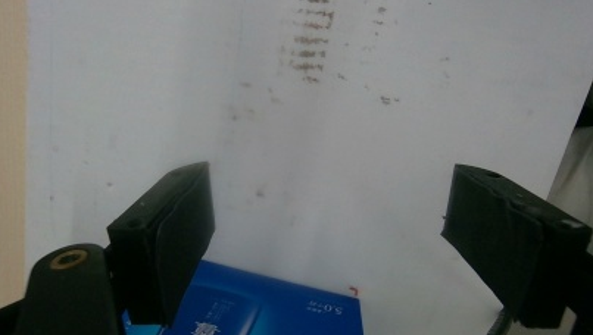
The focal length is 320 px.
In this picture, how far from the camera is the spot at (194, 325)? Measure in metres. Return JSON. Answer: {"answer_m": 0.236}
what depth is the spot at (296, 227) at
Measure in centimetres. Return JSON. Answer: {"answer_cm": 31.1}
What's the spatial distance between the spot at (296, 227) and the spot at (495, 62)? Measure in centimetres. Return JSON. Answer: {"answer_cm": 22.7}
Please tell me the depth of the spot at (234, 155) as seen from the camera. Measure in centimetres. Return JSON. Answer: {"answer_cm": 30.3}
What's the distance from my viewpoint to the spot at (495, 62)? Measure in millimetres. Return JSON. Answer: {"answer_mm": 268}
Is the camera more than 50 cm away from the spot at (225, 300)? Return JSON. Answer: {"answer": false}
